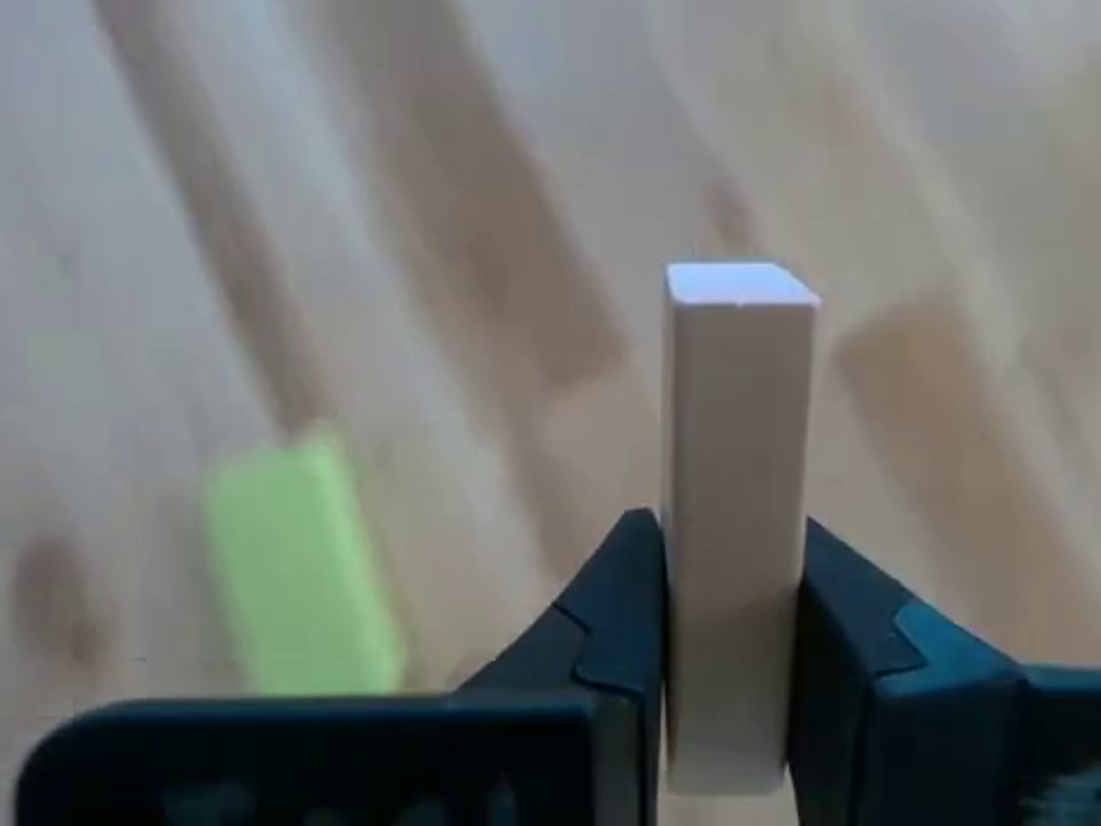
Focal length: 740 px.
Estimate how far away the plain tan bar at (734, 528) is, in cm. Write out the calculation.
Actual size ≈ 1.5 cm
Edge pixels: (663, 527), (803, 530)
Size in pixels = sqrt((803 - 663)^2 + (530 - 527)^2) = 140 px
Distance = focal length * actual size / size in pixels = 740 * 1.5 / 140 = 7.9 cm
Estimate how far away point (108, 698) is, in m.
0.176
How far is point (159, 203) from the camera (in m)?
0.189
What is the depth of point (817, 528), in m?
0.097
